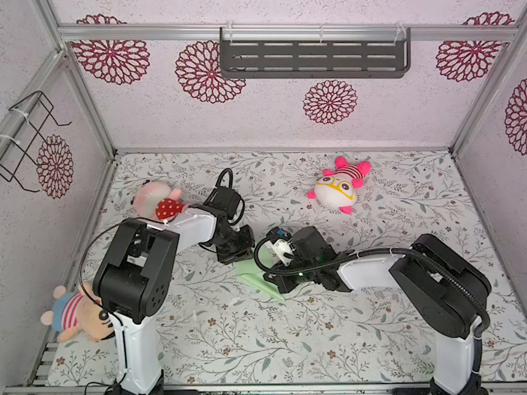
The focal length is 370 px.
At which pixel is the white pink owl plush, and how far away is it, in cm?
(336, 190), 103.0 cm
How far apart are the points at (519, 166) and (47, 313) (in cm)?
123.3
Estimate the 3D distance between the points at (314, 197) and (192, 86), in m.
0.493
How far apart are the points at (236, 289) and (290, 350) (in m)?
0.198
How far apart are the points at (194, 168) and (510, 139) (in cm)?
94.1
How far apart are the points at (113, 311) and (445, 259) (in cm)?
50.5
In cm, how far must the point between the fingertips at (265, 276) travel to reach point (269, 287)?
3.4
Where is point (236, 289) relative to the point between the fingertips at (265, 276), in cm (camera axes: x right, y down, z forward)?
-7.3, 2.6, -1.8
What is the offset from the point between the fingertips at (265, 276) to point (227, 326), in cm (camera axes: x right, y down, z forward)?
-8.8, 9.9, -7.5
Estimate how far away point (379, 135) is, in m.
1.263
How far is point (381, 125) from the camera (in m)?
1.226
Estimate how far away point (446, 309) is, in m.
0.502
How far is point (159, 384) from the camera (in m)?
0.670
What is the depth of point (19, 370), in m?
0.832
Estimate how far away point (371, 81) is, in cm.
108.7
